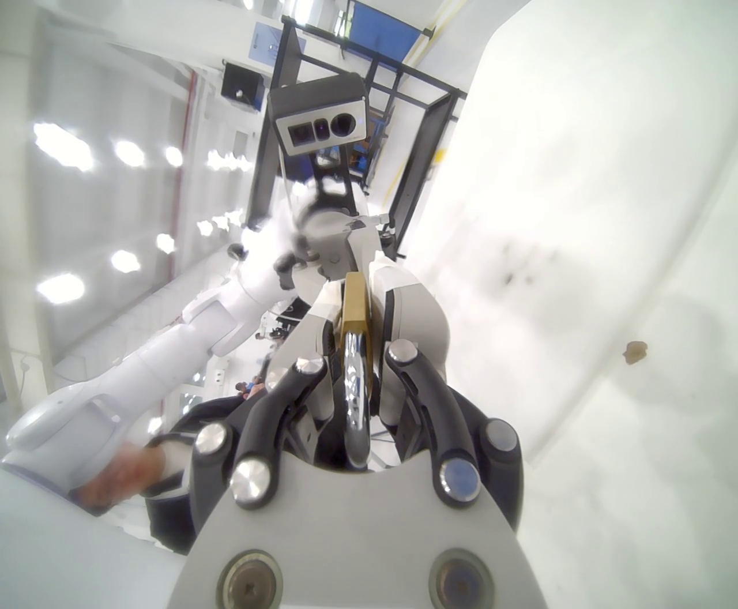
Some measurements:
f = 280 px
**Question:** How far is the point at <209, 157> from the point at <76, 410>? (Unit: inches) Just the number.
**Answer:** 236.0

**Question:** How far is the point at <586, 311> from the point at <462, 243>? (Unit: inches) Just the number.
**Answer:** 7.6

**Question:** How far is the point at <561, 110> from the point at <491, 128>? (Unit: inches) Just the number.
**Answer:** 4.9

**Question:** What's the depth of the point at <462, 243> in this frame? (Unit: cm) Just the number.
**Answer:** 35.8

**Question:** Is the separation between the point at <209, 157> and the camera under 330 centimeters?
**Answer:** No

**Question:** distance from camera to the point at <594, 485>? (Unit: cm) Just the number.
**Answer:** 14.8

